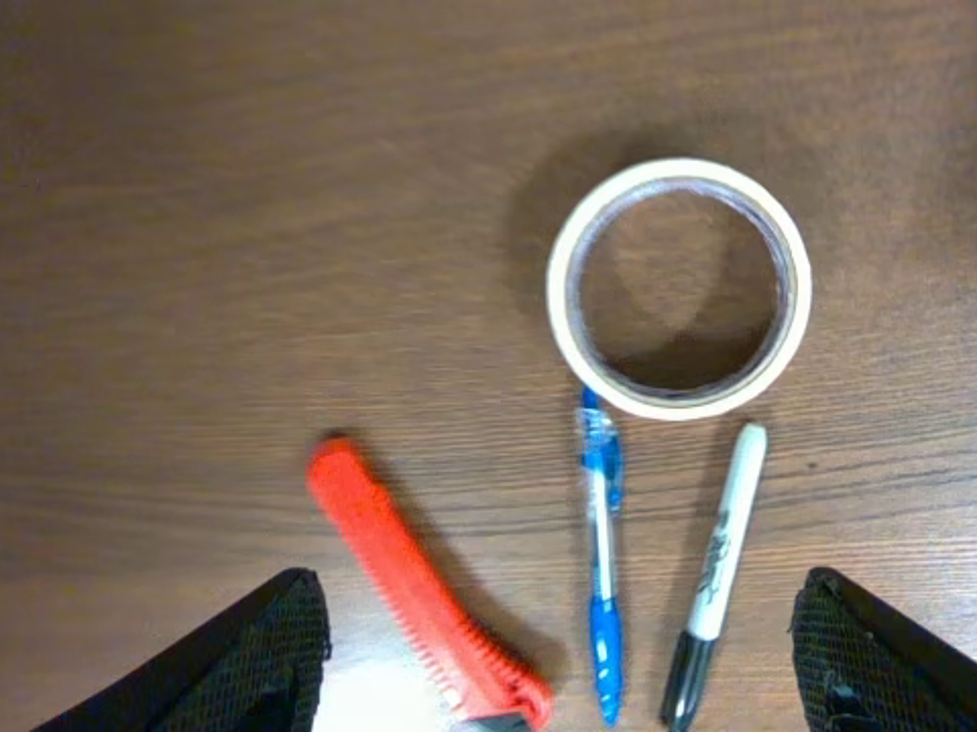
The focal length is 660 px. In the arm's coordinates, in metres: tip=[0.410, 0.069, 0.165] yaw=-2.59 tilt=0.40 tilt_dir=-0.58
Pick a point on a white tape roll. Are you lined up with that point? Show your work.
White tape roll: at (680, 173)
Spot straight below the gripper: (636, 418)
Offset right in the image ≈ 0.014 m
Offset up in the image ≈ 0.090 m
Image right, in the arm's axes = (cos(yaw), sin(yaw)) = (cos(-2.59), sin(-2.59)) = (-0.852, -0.524)
Image up, in the arm's axes = (-sin(yaw), cos(yaw)) = (0.524, -0.852)
Move = offset right × image right + offset up × image up = 0.014 × (-0.852, -0.524) + 0.090 × (0.524, -0.852) = (0.035, -0.084) m
Target = tip + move = (0.410, 0.069) + (0.035, -0.084) = (0.445, -0.015) m
Length of the move = √(0.035² + (-0.084)²) = 0.091 m
Lined up (within 0.02 m)? 0.091 ≥ 0.02, so no
